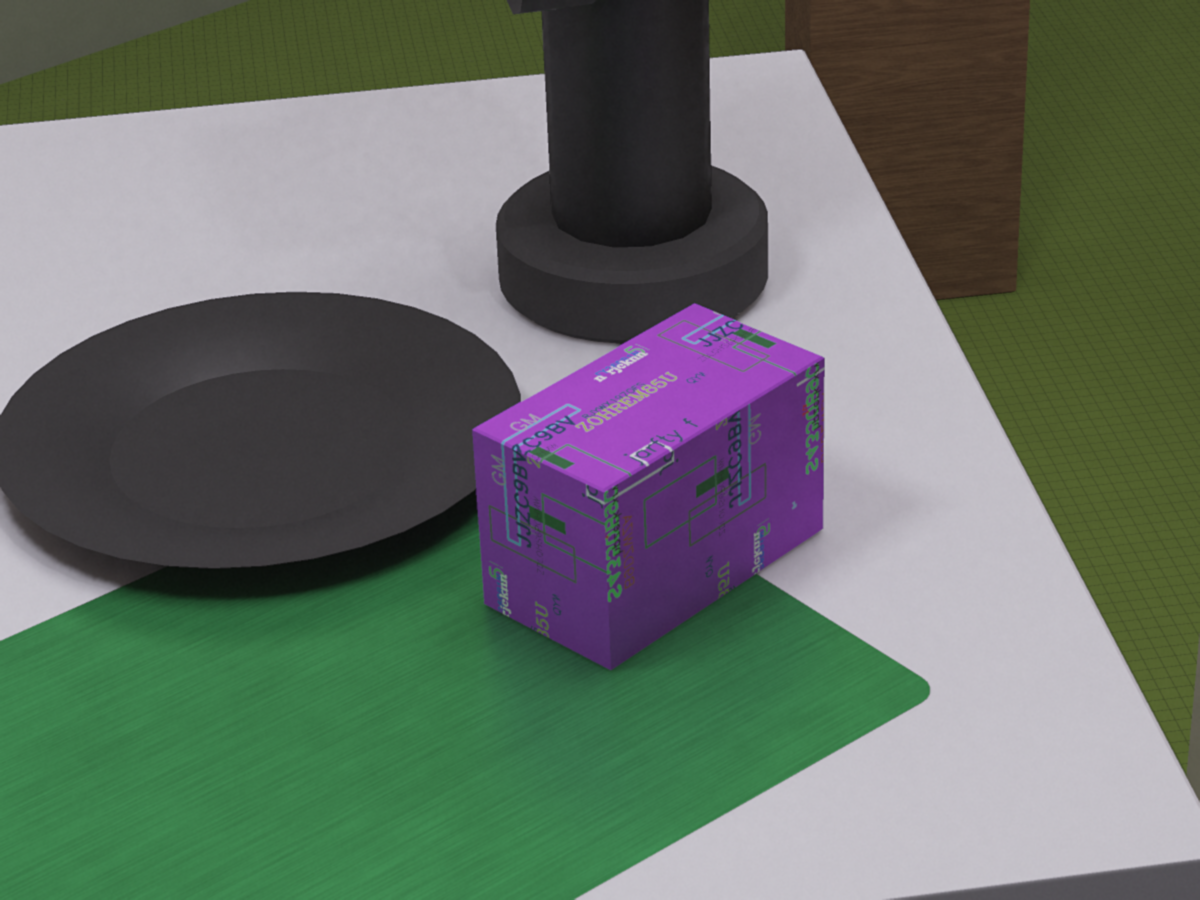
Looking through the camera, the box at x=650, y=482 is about 39 inches away.
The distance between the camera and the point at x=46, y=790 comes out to 38 inches.
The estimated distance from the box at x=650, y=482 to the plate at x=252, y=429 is 9 inches.
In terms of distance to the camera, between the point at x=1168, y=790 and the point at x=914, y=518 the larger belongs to the point at x=914, y=518.
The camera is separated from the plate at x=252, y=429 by 46 inches.
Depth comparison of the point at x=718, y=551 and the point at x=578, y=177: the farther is the point at x=578, y=177.
